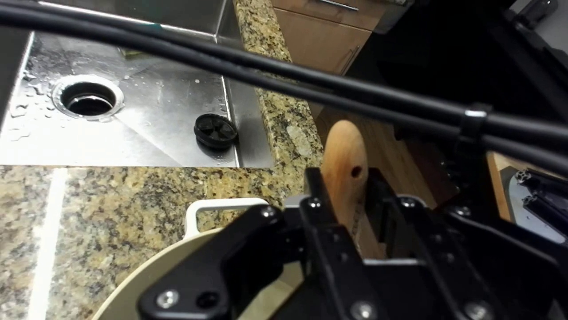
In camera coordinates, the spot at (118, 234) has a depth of 0.345 m.
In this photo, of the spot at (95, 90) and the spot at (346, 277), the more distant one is the spot at (95, 90).
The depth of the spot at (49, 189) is 0.345 m.
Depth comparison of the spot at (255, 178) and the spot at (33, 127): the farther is the spot at (33, 127).
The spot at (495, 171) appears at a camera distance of 0.676 m.
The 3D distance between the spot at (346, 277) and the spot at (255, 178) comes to 0.372 m.
